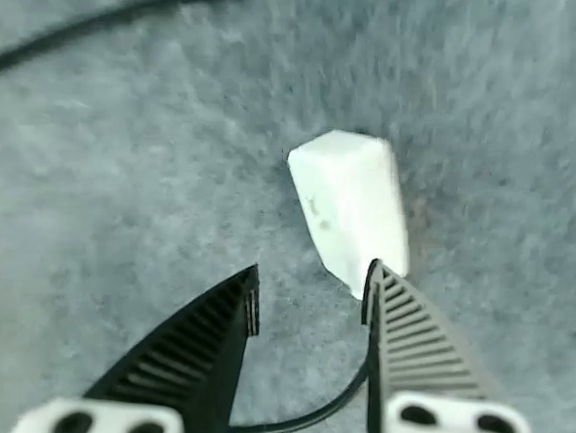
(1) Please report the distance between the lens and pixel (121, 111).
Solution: 16.1 centimeters
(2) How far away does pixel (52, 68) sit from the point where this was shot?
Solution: 16.0 centimeters
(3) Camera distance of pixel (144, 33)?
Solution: 14.9 centimeters
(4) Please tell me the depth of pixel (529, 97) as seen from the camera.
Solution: 13.7 centimeters
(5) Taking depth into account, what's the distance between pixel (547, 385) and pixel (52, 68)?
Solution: 21.9 centimeters
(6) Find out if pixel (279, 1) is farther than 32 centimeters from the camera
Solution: no
